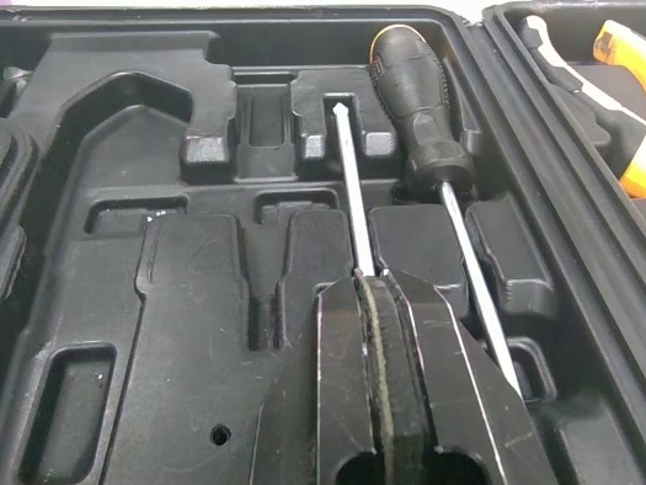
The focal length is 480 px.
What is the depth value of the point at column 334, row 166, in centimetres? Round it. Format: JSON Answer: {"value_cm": 15}
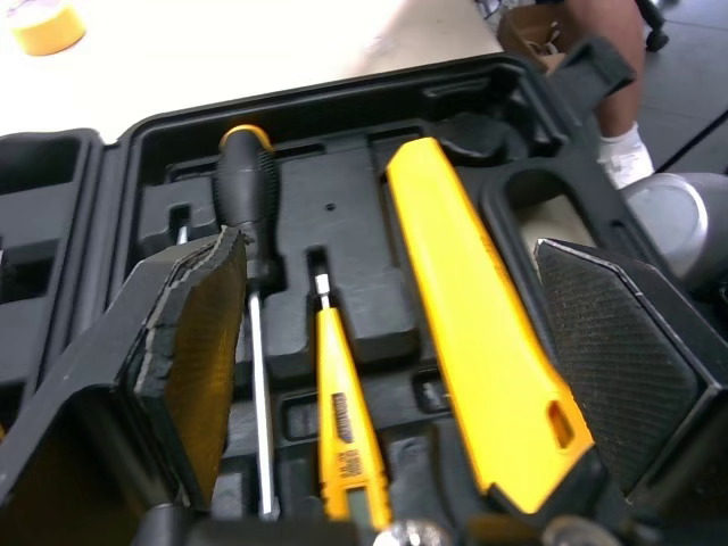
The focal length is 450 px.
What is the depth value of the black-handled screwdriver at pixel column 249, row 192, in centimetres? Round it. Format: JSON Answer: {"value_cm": 18}
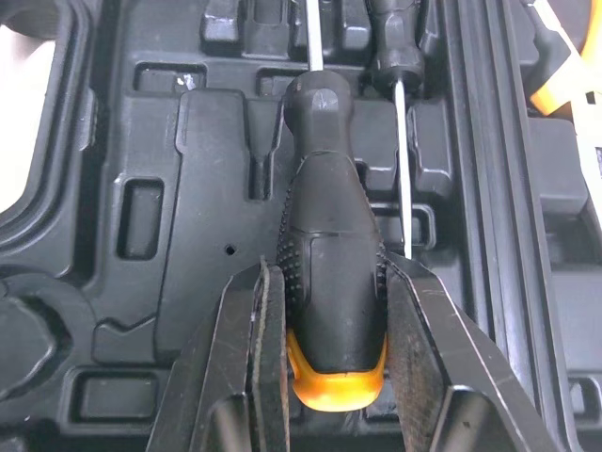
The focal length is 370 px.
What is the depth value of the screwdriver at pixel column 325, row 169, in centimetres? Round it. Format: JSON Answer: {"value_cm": 9}
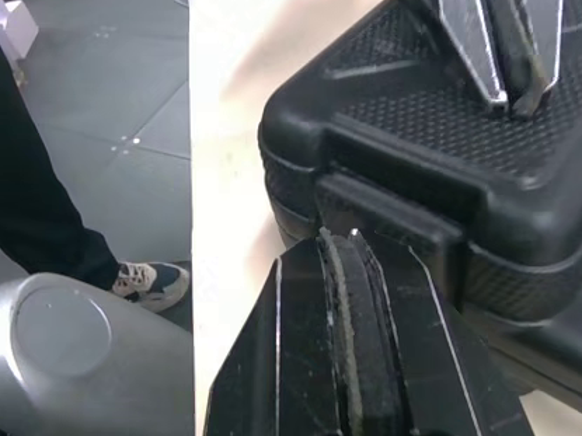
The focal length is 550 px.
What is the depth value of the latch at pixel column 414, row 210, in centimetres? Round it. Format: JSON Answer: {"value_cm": 9}
